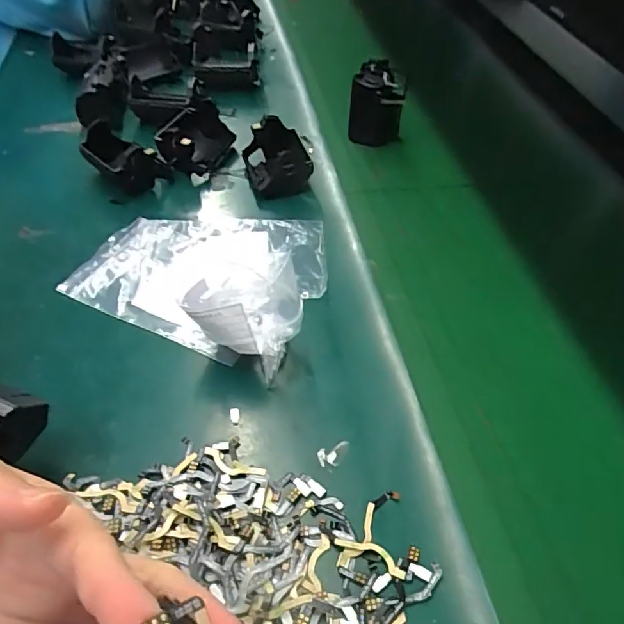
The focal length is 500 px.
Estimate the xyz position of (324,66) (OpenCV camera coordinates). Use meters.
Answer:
(0.025, -0.498, 1.101)

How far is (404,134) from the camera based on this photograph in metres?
0.588

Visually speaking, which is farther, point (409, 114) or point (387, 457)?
point (409, 114)

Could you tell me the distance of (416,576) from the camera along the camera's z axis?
234 mm

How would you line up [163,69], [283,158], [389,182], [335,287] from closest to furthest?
[335,287], [283,158], [389,182], [163,69]

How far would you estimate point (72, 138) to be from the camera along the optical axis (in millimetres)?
541

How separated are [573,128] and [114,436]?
0.603 metres

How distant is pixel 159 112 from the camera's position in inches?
21.54

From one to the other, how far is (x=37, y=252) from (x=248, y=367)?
216 millimetres

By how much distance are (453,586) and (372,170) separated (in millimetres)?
407

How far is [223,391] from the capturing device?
1.041 ft

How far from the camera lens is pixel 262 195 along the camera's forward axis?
0.464m

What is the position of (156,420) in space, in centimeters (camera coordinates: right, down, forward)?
(-9.5, 6.6, 29.9)

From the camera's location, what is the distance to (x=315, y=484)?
0.266m

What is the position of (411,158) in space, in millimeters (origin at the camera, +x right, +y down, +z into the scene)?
(104, -159, 557)

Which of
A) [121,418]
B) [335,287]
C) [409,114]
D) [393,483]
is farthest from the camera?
[409,114]

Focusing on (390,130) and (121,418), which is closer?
(121,418)

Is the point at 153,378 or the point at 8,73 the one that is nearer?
the point at 153,378

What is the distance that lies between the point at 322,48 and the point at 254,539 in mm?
1074

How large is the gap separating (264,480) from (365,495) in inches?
2.20

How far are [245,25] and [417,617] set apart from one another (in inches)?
27.89

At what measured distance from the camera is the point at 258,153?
50.8 centimetres

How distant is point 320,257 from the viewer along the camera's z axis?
411mm
